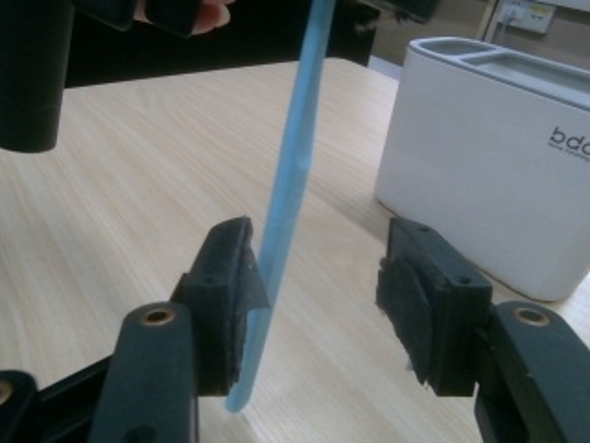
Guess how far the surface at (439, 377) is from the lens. The surface at (439, 377) has a depth from the camera of 77 mm.
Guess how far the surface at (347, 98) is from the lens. The surface at (347, 98) has a depth from the camera of 489 mm.
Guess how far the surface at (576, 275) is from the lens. The surface at (576, 275) has a depth from the camera of 226 mm.
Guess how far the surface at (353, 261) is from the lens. The surface at (353, 261) has a depth from the camera of 252 mm.
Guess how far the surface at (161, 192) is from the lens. The surface at (161, 192) has a depth from the camera of 286 mm.
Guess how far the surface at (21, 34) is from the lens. The surface at (21, 34) has a depth from the camera of 144 mm.
